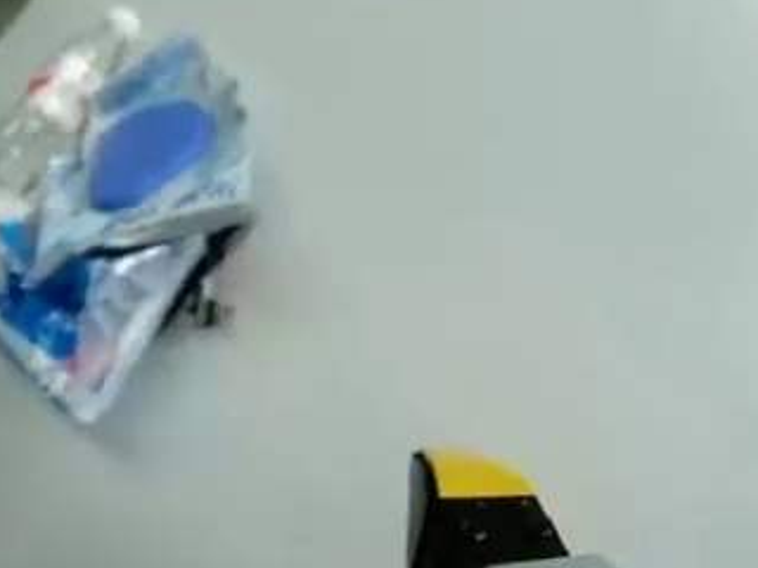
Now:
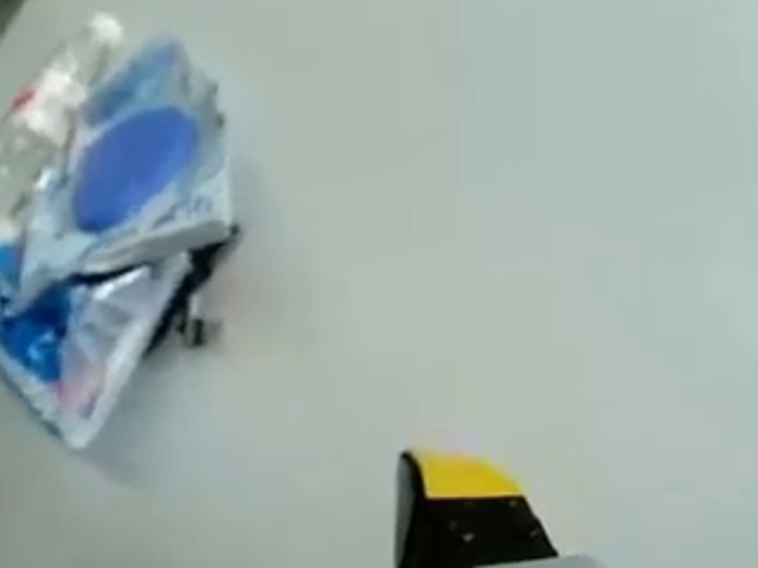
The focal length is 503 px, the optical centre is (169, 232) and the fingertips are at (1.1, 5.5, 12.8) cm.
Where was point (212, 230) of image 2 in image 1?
[232, 213]
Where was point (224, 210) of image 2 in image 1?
[245, 195]
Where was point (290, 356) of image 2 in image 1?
[299, 346]
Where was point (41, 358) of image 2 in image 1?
[48, 335]
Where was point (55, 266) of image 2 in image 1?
[74, 240]
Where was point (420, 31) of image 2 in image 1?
[436, 45]
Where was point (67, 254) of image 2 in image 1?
[86, 230]
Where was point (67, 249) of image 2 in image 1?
[85, 226]
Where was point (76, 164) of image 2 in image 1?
[91, 149]
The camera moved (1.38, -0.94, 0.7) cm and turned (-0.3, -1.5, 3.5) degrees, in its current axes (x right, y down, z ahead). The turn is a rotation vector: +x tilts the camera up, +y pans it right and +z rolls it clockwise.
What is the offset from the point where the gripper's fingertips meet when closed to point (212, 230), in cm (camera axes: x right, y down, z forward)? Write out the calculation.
In image 1: (232, 213)
Lens distortion: small
Corrected for the turn = (232, 213) rotated by (0.3, 1.5, -3.5) degrees = (244, 206)
Disparity in x = 244 - 212 = 32 px
Pixels from centre = 244 - 169 = 75 px
Depth = (focal length × move right - pixels from centre × move ahead) / disparity = (503 × 1.38 - 75 × 0.7) / 32 = (694.14 - 52.5) / 32 = 641.64 / 32 = 20.1 cm
Right of the camera = (x - centre x) × depth / focal length = (212 - 169) × 20.1 / 503 = 1.7 cm
Down from the camera = (y - centre y) × depth / focal length = (230 - 232) × 20.1 / 503 = -0.1 cm
From the fingertips = (right, down, depth) - fingertips = (1.7, -0.1, 20.1) - (1.1, 5.5, 12.8) = (0.6, -5.6, 7.3) cm
Between the fingers? no
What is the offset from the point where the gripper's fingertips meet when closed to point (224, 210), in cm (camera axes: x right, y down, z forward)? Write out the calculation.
In image 1: (245, 195)
Lens distortion: small
Corrected for the turn = (245, 195) rotated by (0.3, 1.5, -3.5) degrees = (256, 187)
Disparity in x = 256 - 224 = 32 px
Pixels from centre = 256 - 169 = 87 px
Depth = (focal length × move right - pixels from centre × move ahead) / disparity = (503 × 1.38 - 87 × 0.7) / 32 = (694.14 - 60.9) / 32 = 633.24 / 32 = 19.8 cm
Right of the camera = (x - centre x) × depth / focal length = (224 - 169) × 19.8 / 503 = 2.2 cm
Down from the camera = (y - centre y) × depth / focal length = (210 - 232) × 19.8 / 503 = -0.9 cm
From the fingertips = (right, down, depth) - fingertips = (2.2, -0.9, 19.8) - (1.1, 5.5, 12.8) = (1.1, -6.4, 7.0) cm
Between the fingers? no
